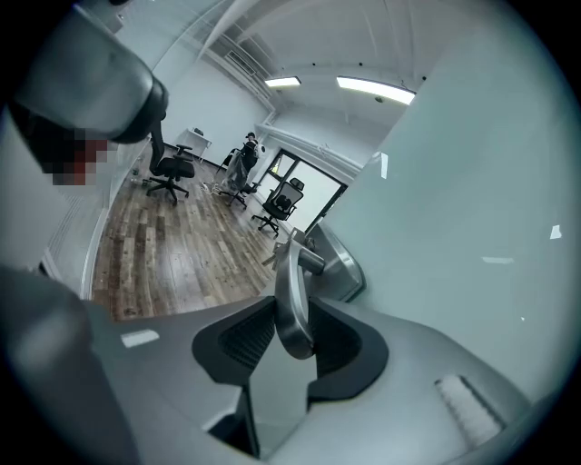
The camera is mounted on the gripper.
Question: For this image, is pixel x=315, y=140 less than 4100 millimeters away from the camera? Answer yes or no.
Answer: yes

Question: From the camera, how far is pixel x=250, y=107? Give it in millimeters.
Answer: 3167 millimeters

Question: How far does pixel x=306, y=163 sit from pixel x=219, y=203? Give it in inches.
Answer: 95 inches

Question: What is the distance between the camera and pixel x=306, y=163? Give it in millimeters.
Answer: 3415 millimeters

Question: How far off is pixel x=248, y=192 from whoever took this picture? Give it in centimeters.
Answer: 259 centimeters

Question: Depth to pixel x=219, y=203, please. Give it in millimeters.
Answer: 2287 millimeters

